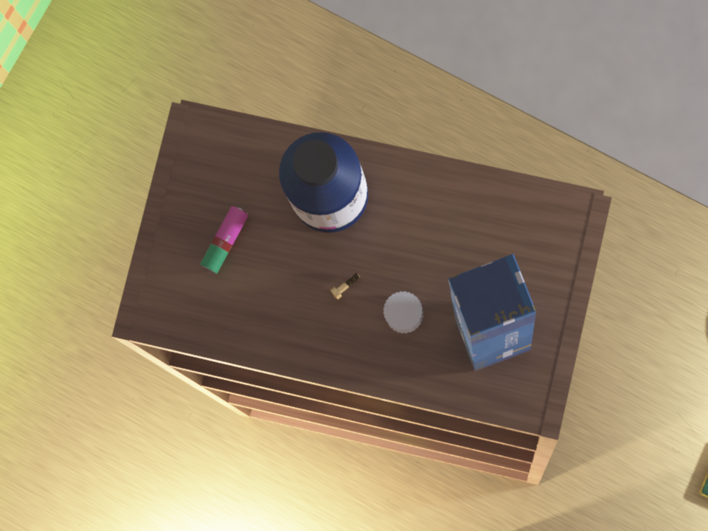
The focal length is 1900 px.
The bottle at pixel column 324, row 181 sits 130 centimeters from the camera.
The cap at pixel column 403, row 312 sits 137 centimeters from the camera.
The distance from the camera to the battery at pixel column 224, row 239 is 140 centimeters.
